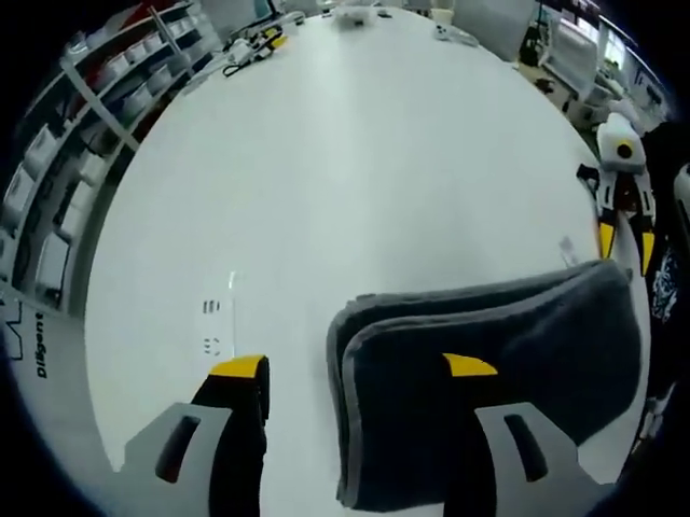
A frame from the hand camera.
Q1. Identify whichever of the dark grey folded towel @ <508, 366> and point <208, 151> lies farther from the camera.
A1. Point <208, 151> is further away.

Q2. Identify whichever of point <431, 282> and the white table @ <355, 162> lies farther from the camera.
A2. The white table @ <355, 162> is further away.

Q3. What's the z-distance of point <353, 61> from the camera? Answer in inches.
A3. 13.8 in or so.

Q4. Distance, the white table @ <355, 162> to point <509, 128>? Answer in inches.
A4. Straight line: 9.2 in.

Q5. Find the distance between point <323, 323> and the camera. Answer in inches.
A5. 7.2 in, roughly.

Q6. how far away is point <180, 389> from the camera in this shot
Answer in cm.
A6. 18.1 cm from the camera.

